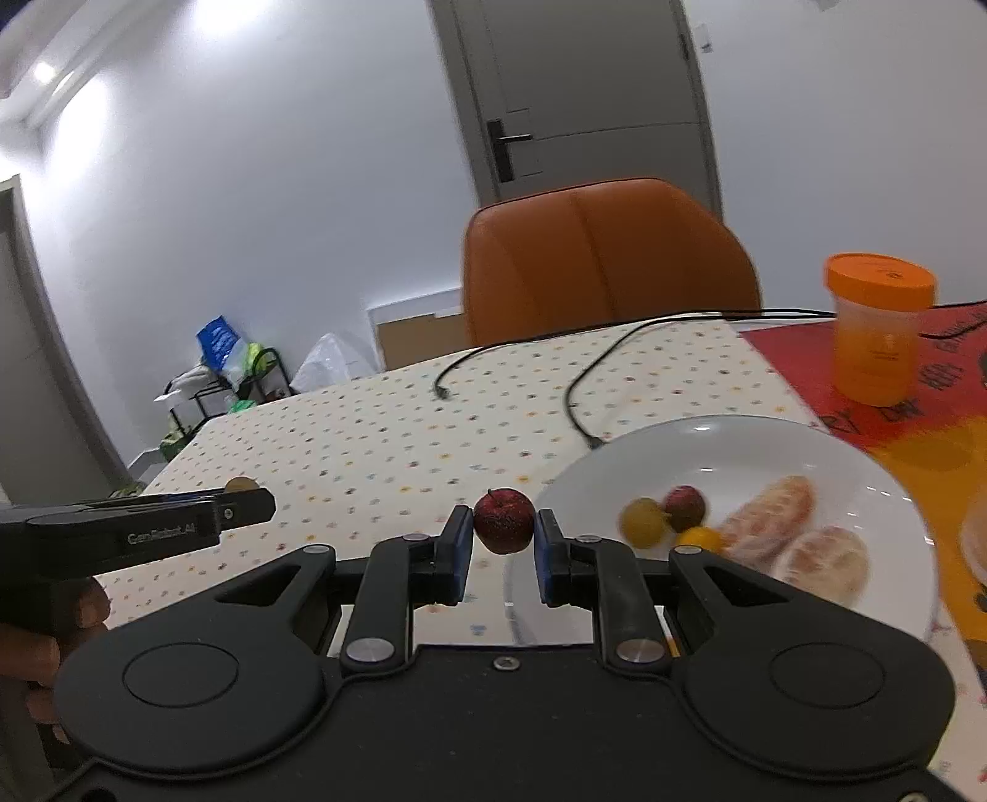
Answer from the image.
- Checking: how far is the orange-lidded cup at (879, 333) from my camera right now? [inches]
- Approx. 10.1 in.
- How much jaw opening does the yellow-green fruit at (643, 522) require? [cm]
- Approx. 2.5 cm.
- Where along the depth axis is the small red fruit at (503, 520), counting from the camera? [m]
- Approx. 0.136 m.
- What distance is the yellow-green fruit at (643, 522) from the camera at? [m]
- Approx. 0.223 m.
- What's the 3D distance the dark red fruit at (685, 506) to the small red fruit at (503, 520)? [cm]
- Approx. 12.8 cm.
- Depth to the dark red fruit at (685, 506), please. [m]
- Approx. 0.223 m.
